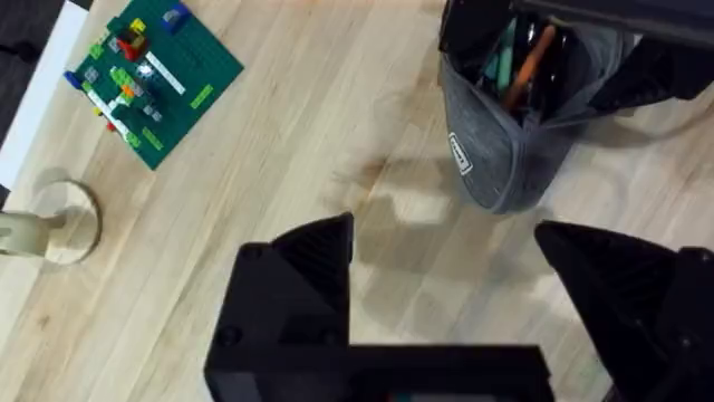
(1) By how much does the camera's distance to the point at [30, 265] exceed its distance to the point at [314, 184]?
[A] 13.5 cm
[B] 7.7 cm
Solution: B
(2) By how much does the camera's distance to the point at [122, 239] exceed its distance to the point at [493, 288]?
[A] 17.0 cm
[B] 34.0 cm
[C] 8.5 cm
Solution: C
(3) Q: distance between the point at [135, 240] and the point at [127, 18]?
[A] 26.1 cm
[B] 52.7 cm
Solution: A
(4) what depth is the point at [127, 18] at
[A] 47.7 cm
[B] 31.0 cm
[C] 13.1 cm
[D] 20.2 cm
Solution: A
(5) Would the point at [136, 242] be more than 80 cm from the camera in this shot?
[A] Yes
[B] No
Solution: B
